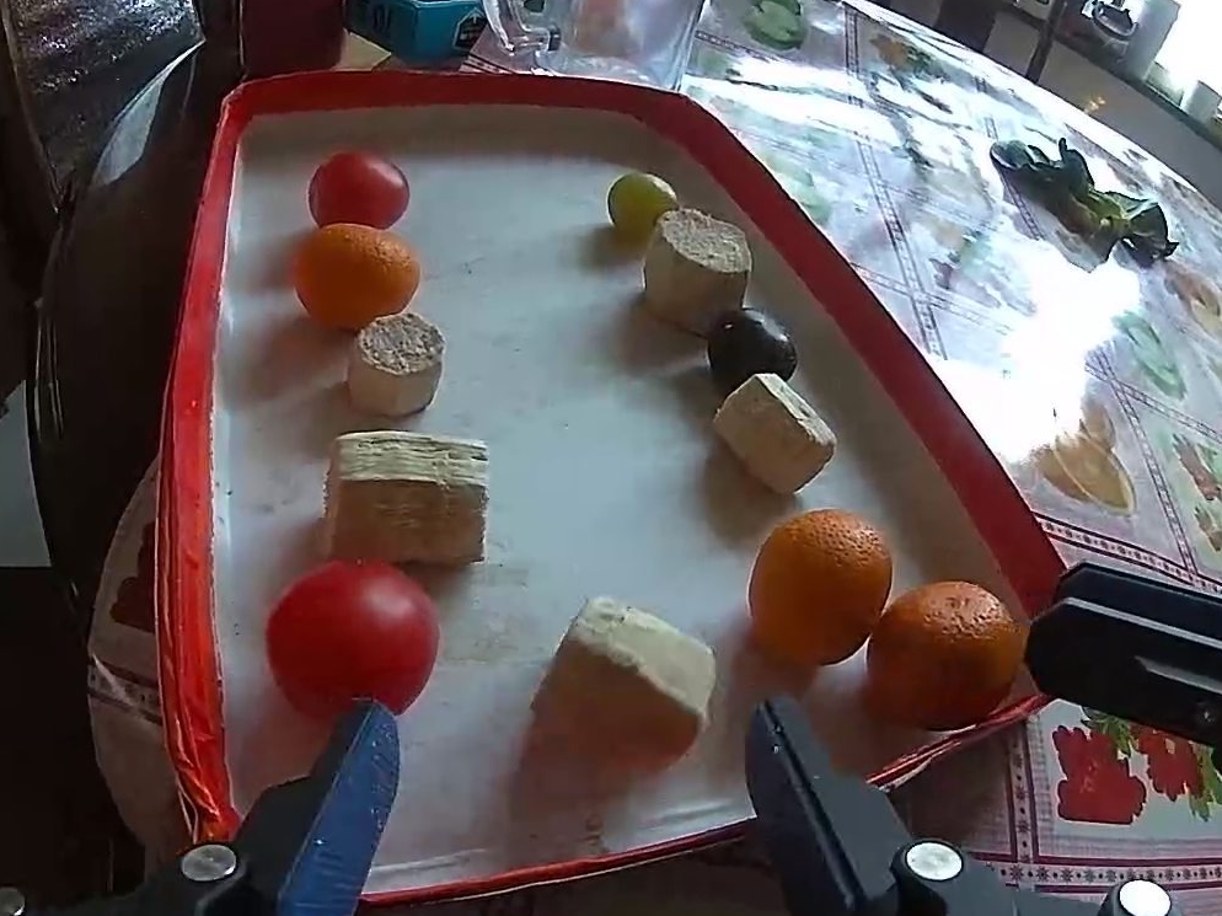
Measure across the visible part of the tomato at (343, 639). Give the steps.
Physical size ~ 3.2 cm
Edges: (267, 647), (439, 629)
Apparent size = sqrt((439 - 267)**2 + (647 - 629)**2) = 173 px
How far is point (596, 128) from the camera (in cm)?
31.1
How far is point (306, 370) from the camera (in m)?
0.20
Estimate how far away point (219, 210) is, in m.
0.21
